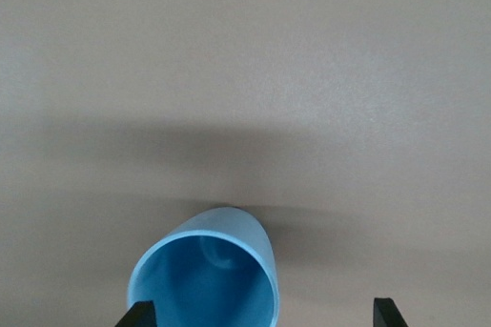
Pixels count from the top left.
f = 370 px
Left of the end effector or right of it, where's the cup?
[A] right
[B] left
[B]
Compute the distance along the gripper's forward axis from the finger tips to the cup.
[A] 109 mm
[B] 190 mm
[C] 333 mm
[A]
